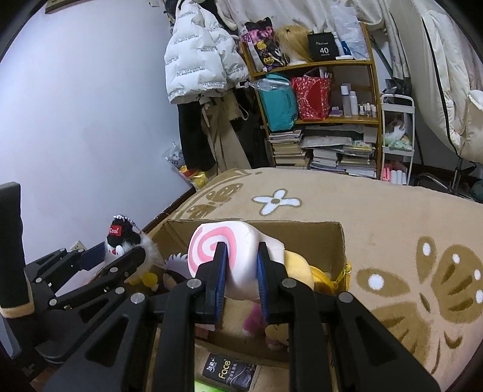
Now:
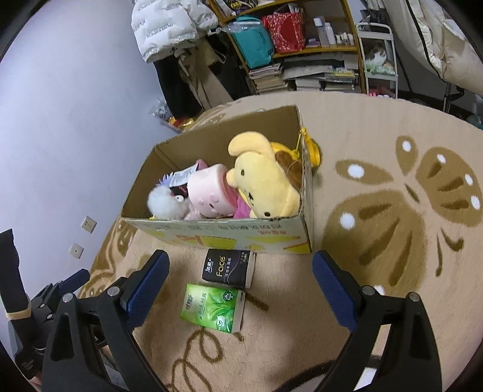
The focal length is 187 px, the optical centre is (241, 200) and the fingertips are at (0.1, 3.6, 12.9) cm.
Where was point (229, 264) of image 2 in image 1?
[234, 369]
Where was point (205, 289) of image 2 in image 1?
[206, 388]
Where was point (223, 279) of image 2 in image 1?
[225, 380]
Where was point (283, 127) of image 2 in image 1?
[319, 241]
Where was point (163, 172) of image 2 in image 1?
[170, 252]
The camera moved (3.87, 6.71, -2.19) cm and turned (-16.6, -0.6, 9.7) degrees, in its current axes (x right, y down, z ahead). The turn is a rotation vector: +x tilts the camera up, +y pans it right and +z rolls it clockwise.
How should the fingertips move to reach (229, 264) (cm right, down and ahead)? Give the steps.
In image 1: (234, 369)
Lens distortion: too large to triangulate
Estimated depth ~ 22.4 cm
Right of the camera ~ -1.5 cm
Down from the camera ~ 8.1 cm
Offset = (right, down, depth) - fingertips = (-1.5, 8.1, 22.4) - (0.1, 3.6, 12.9) = (-1.6, 4.5, 9.5) cm
Between the fingers? no
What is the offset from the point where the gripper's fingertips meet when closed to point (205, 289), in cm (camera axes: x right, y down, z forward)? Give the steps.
In image 1: (206, 388)
Lens distortion: too large to triangulate
Estimated depth ~ 20.8 cm
Right of the camera ~ -4.4 cm
Down from the camera ~ 11.1 cm
Offset = (right, down, depth) - fingertips = (-4.4, 11.1, 20.8) - (0.1, 3.6, 12.9) = (-4.5, 7.5, 7.9) cm
Between the fingers? no
